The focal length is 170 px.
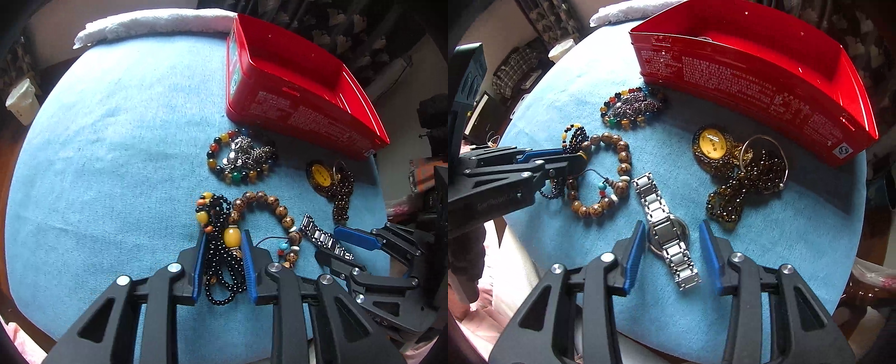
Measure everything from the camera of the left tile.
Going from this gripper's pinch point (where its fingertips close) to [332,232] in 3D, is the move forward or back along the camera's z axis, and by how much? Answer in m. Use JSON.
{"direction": "forward", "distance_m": 0.028}

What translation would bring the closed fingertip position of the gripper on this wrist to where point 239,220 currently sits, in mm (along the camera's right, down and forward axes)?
(12, -12, 2)

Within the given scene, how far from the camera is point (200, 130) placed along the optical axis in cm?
15.4

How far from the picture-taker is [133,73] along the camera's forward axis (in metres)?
0.158

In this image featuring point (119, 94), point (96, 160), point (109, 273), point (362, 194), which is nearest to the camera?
point (109, 273)

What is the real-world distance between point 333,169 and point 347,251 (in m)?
0.102

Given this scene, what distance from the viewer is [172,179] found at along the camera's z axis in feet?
0.436

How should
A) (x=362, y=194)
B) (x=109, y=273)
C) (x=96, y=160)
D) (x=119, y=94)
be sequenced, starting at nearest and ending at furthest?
(x=109, y=273) < (x=96, y=160) < (x=119, y=94) < (x=362, y=194)

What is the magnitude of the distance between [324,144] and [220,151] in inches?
5.50

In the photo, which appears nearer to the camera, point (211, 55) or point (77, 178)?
point (77, 178)

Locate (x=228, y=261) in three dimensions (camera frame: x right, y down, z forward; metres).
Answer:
(0.003, 0.050, 0.114)

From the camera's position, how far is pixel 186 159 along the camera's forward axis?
141mm

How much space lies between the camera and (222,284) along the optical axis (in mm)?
114

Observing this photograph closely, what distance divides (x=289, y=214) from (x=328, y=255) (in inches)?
2.18

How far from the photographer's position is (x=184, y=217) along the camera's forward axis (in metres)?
0.126

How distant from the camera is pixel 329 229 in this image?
158mm

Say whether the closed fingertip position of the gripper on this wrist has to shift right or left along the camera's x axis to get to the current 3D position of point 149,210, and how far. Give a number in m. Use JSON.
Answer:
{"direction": "left", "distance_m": 0.056}

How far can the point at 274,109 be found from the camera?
14.4cm

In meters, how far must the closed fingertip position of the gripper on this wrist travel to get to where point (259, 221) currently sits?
0.033

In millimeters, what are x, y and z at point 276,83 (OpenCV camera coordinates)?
(43, -86, 115)

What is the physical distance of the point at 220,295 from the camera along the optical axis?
11.3 cm

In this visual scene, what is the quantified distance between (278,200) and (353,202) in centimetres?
13.5

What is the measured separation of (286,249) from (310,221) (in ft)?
0.120

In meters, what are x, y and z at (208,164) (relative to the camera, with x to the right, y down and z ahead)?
(-0.013, -0.021, 0.141)

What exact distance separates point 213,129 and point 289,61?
27.5cm

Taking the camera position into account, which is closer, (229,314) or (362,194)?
(229,314)

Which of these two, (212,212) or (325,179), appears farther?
(325,179)
